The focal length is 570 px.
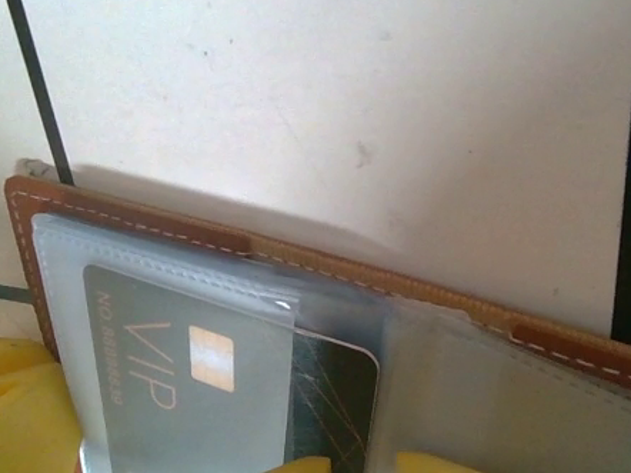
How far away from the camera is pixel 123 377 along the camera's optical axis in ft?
0.353

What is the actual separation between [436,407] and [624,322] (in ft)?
0.092

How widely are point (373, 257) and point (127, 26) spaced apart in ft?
0.175

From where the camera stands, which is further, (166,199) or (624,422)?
(166,199)

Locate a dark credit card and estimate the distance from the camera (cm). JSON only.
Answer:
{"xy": [329, 399], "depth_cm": 8.6}

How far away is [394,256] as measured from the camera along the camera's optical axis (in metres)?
0.083

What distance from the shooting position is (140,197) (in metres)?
0.105

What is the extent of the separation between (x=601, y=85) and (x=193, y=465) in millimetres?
93

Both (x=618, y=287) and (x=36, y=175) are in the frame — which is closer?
(x=618, y=287)

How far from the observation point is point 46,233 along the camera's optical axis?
10.8 centimetres

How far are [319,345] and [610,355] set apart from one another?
40 mm

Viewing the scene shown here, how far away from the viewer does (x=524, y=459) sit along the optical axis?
7.5 cm

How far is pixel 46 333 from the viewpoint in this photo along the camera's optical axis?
0.429 ft

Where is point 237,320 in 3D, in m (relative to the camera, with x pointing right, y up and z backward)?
(-0.012, -0.013, -0.090)

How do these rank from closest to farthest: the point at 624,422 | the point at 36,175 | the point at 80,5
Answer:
the point at 624,422 → the point at 80,5 → the point at 36,175

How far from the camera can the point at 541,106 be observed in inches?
2.61

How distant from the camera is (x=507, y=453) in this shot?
76mm

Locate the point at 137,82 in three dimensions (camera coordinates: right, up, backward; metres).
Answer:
(-0.029, 0.025, -0.096)
